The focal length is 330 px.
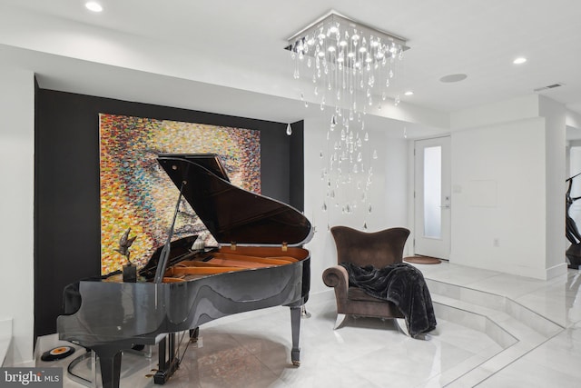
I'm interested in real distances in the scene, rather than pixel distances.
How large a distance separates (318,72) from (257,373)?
2919 mm

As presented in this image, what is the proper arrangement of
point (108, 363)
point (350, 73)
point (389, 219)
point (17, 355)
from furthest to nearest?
point (389, 219) → point (350, 73) → point (17, 355) → point (108, 363)

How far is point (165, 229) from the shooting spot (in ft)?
11.9

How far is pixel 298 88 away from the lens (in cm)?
362

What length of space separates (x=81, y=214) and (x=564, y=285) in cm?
589

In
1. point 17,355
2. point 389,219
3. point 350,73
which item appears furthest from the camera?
point 389,219

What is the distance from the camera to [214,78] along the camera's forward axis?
3086mm

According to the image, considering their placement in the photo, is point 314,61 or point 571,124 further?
point 571,124

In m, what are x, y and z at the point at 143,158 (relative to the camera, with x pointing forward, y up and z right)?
(3.50, 0.37, -1.53)

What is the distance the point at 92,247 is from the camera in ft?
10.9

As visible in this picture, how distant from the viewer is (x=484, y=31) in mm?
2711

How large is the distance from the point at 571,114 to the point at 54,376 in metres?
7.37

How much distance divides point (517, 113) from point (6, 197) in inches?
230

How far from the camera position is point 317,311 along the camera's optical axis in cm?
427

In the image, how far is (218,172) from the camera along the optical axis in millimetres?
2561

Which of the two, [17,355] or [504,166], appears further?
[504,166]

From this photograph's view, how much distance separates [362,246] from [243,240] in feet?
5.85

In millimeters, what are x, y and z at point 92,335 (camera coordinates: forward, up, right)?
(1911, -810, -1134)

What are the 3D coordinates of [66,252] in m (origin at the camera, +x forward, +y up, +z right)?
(3.21, -0.56, -2.15)

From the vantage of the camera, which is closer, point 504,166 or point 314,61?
point 314,61

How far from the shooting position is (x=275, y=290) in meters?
2.53

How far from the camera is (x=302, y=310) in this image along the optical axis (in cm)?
412

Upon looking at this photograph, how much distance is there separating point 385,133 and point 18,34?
4.74m
